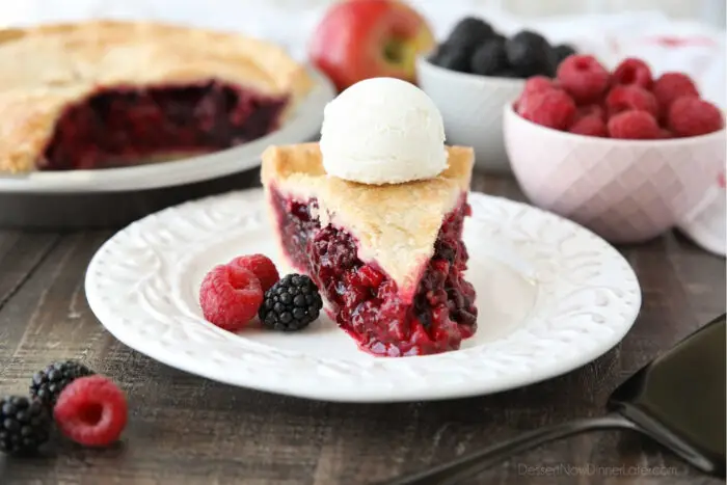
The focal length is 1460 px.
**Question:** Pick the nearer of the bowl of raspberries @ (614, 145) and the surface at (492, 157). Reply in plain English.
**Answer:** Between the bowl of raspberries @ (614, 145) and the surface at (492, 157), the one closer to the camera is the bowl of raspberries @ (614, 145).

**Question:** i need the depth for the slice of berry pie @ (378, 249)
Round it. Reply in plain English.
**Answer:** The camera is separated from the slice of berry pie @ (378, 249) by 60 cm.

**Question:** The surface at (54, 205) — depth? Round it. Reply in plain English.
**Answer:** The surface at (54, 205) has a depth from the camera of 71 cm.

